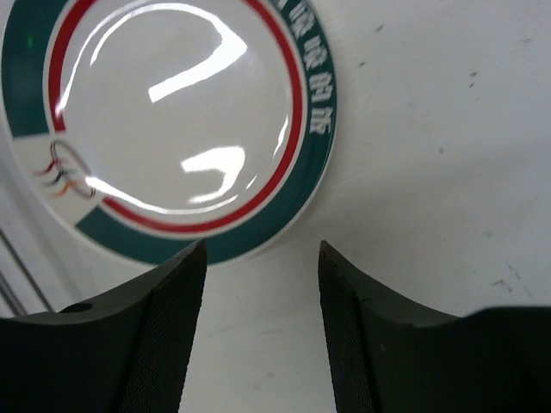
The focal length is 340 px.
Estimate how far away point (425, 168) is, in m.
0.216
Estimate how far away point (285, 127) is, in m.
0.204
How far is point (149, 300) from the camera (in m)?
0.083
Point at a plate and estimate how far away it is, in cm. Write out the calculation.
Pixel: (170, 124)
Edge pixels: (8, 132), (333, 132)
Span in pixels = 333 − 8 = 325 px
Real span ≈ 19.8 cm
Depth = focal length × real span / span in pixels = 340 × 19.8 / 325 = 20.7 cm
